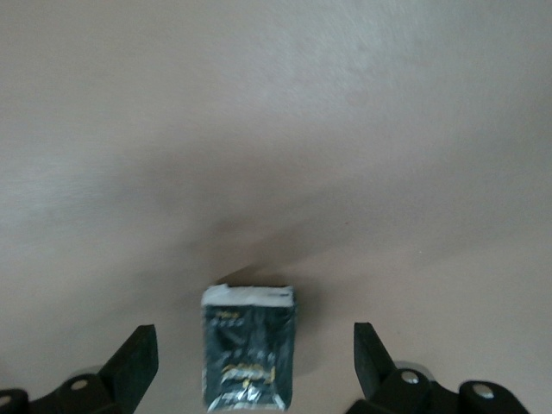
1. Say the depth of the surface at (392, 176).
Estimated at 19.1 centimetres.
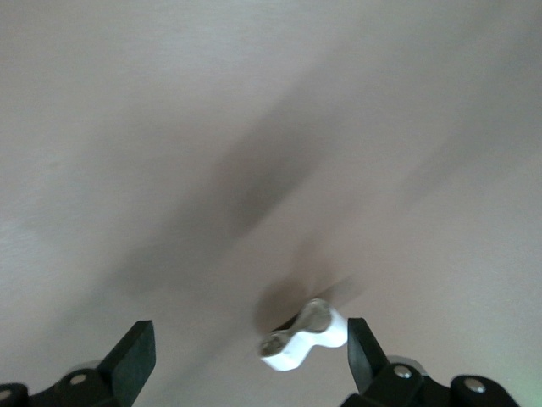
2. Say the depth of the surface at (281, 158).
Estimated at 19.2 centimetres.
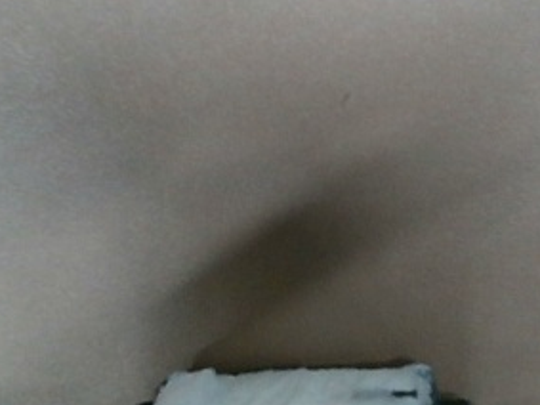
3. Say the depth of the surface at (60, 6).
Estimated at 13.5 centimetres.
